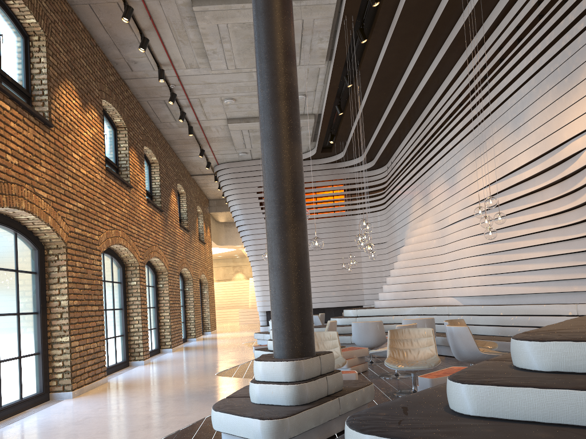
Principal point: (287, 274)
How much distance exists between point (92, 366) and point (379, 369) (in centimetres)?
462

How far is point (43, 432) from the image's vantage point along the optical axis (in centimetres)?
521

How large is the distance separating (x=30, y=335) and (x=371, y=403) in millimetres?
4660

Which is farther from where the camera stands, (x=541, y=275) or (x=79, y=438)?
(x=541, y=275)

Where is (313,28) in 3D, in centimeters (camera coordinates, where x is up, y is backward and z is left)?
(437, -898, -47)

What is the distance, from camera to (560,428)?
7.45 feet

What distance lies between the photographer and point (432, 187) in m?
11.1

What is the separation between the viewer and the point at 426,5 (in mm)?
8044

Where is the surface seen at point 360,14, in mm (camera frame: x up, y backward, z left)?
(4504, -8730, -1275)

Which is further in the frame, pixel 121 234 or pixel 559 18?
pixel 121 234

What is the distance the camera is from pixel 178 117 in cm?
1311

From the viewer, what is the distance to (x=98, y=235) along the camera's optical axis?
875 centimetres

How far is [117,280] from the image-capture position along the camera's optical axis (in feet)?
35.2

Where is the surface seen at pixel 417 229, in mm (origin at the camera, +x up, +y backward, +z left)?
(1044, -11818, -3053)

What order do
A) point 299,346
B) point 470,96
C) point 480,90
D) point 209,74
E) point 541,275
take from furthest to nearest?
point 209,74 → point 470,96 → point 480,90 → point 541,275 → point 299,346

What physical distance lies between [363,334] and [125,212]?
214 inches

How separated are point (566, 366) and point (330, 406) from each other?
205cm

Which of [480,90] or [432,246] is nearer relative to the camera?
[480,90]

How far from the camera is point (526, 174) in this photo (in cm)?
704

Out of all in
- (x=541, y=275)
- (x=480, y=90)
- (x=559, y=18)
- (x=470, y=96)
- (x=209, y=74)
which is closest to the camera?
(x=559, y=18)

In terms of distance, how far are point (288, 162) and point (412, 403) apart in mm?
2375

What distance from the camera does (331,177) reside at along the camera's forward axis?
56.2 feet

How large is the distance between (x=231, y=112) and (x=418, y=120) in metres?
4.70
